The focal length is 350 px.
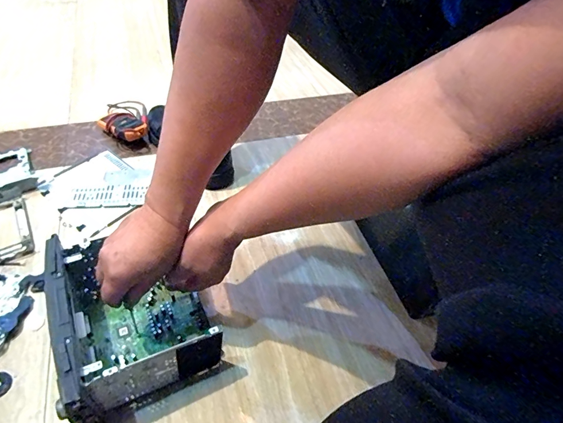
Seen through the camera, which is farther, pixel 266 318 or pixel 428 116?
pixel 266 318

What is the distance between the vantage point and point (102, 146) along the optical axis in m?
0.749

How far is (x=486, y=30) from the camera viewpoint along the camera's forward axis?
204 mm

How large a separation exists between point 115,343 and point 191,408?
0.132 meters

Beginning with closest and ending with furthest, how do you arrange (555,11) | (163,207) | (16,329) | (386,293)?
1. (555,11)
2. (163,207)
3. (16,329)
4. (386,293)

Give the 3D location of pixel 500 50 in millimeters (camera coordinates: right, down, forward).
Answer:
(105, -78, 181)

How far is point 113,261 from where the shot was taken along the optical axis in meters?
0.343

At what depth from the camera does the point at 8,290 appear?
49.4 cm

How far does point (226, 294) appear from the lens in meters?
0.544

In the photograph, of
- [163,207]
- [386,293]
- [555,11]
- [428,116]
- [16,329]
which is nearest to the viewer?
[555,11]

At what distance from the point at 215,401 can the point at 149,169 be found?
1.472 feet

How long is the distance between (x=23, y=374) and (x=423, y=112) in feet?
1.777

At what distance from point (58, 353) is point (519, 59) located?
430 mm

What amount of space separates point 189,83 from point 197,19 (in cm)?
5.2

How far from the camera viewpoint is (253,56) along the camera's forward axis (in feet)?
1.049

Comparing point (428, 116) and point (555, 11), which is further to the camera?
point (428, 116)

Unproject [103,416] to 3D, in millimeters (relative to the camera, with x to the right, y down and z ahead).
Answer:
(-213, 245, 406)

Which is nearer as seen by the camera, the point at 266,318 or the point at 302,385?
the point at 302,385

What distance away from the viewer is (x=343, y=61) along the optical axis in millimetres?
411

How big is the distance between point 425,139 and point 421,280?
0.411 meters

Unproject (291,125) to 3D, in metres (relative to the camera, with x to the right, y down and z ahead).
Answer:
(0.022, -0.211, 0.873)

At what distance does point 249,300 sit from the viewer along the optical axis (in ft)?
1.793

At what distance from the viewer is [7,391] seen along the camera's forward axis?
41.7cm
